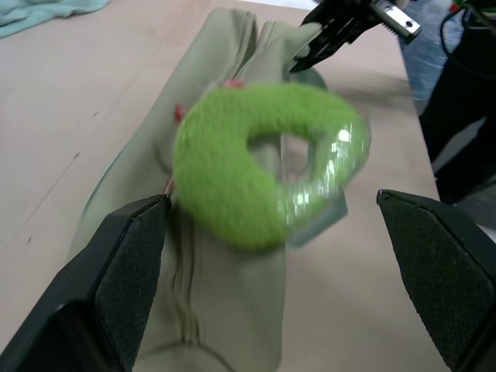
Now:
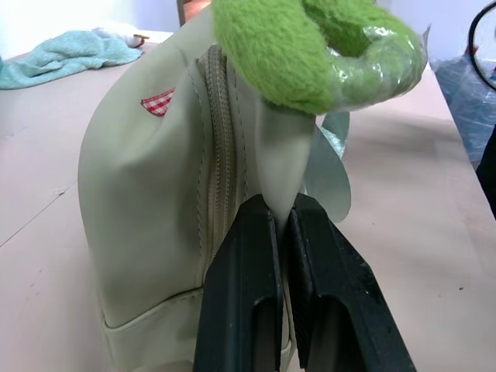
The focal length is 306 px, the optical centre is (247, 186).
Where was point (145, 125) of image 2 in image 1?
hidden
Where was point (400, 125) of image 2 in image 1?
[364, 80]
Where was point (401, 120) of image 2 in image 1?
[364, 75]
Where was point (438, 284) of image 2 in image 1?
hidden
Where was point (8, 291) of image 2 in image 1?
[61, 240]
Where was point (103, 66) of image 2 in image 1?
[72, 14]
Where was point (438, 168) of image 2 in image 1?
[392, 121]
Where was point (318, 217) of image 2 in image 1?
on the gripper
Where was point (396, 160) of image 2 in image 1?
[359, 115]
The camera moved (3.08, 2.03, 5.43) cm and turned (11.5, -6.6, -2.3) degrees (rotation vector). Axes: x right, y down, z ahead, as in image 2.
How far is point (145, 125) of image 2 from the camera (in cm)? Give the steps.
Same point in image 1: hidden, so can't triangulate
Estimated depth ≈ 10.7 cm
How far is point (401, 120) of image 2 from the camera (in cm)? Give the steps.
Same point in image 1: (364, 75)
Lens distortion: small
With the camera's turn undone = (364, 75) rotated by (-11.5, 6.6, 2.3) degrees = (403, 142)
Shift in y = 142 − 120 = 22 px
Pixels from centre = 142 − 186 = -44 px
Depth = (focal length × move down − pixels from centre × move ahead) ÷ shift = (306 × 2.03 − (-44) × 5.43) ÷ 22 = (621.18 − (-238.92)) ÷ 22 = 860.1 ÷ 22 = 39.1 cm
